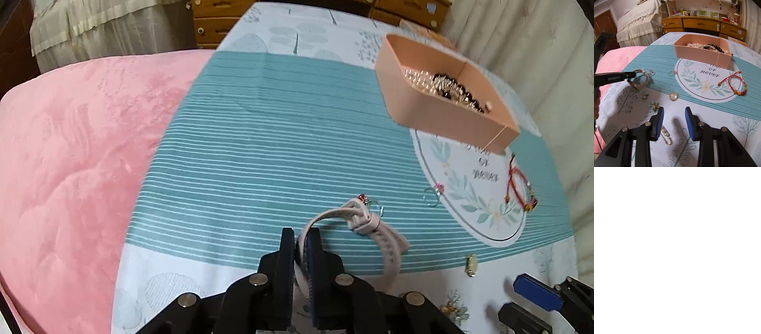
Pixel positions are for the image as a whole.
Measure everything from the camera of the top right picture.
The round brooch at (x=673, y=96) is approximately 2cm in width.
The nearer to the camera, of the round brooch at (x=673, y=96) and the pearl pin at (x=666, y=134), is the pearl pin.
The pearl pin at (x=666, y=134) and the round brooch at (x=673, y=96) sit about 8cm from each other.
